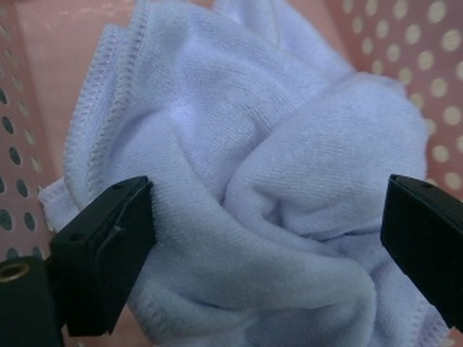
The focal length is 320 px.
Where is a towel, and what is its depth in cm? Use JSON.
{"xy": [271, 145], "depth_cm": 14.1}
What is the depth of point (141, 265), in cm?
9.3
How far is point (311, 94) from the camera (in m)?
0.163
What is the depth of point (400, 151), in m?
0.145
